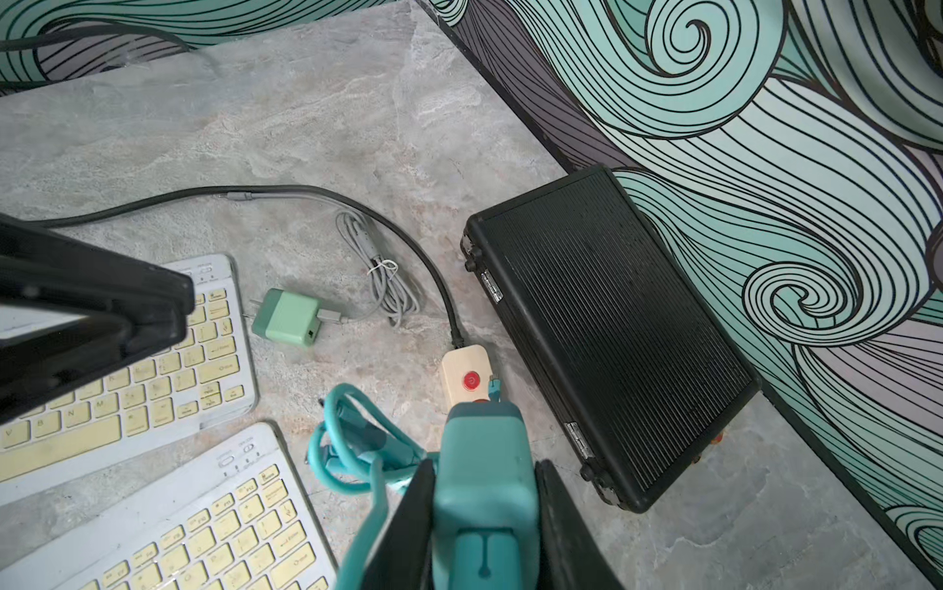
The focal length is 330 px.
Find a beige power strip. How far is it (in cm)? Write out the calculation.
Pixel: (466, 365)
Edge pixels: (443, 381), (491, 369)
Span in the image = sqrt((491 - 443)^2 + (381 - 369)^2) = 49 px
Physical span: about 4.7 cm
Depth = focal length * physical span / span in the image = 330 * 4.7 / 49 = 31.7 cm
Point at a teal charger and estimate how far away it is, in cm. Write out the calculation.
Pixel: (486, 502)
Edge pixels: (433, 495), (538, 495)
Span in the image = 538 - 433 = 105 px
Physical span: about 2.4 cm
Depth = focal length * physical span / span in the image = 330 * 2.4 / 105 = 7.5 cm
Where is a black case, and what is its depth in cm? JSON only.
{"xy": [640, 369], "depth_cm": 32.4}
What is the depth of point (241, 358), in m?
0.29
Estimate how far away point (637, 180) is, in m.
0.45
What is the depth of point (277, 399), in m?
0.29
